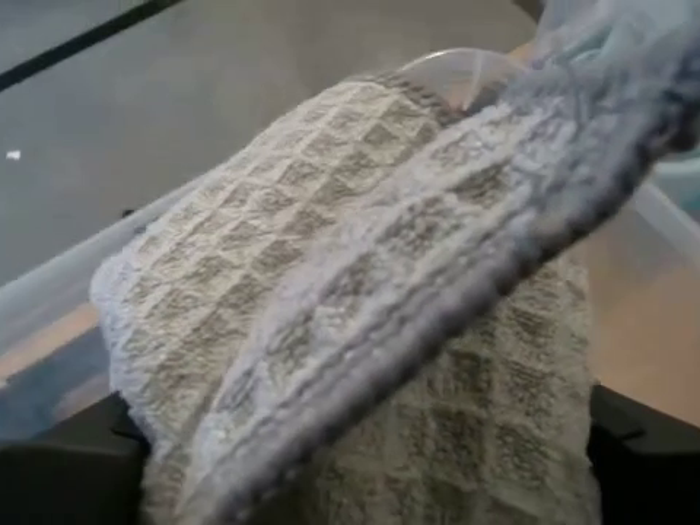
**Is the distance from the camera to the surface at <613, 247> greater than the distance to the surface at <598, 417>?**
yes

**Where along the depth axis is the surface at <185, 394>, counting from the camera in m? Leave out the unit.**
0.067

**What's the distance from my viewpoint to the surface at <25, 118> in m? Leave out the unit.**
1.388

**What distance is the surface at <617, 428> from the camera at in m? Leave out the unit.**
0.064

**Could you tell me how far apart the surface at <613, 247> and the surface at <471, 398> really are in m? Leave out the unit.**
0.292

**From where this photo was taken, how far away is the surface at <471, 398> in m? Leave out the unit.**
0.069

